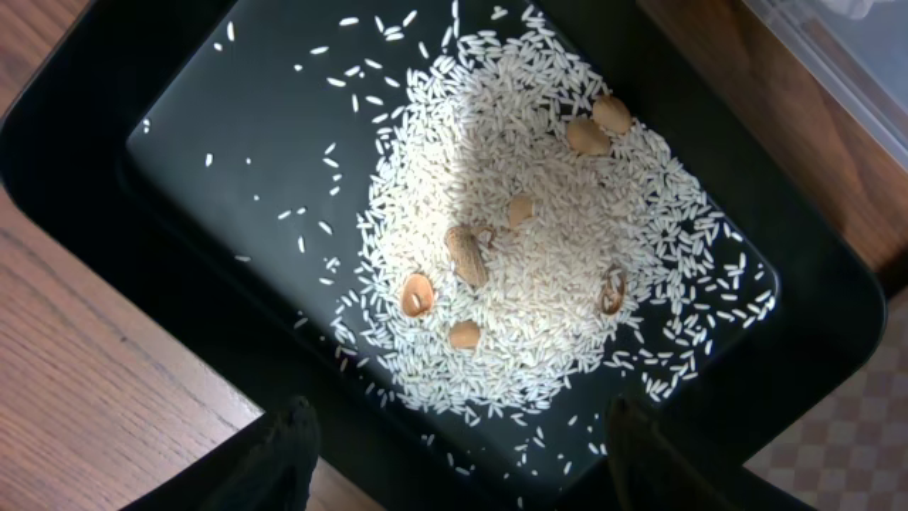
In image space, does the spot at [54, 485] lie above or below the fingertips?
below
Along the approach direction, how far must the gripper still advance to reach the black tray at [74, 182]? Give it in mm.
94mm
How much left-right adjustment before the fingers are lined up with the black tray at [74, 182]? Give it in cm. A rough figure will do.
14cm left
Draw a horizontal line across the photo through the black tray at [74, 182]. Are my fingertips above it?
no
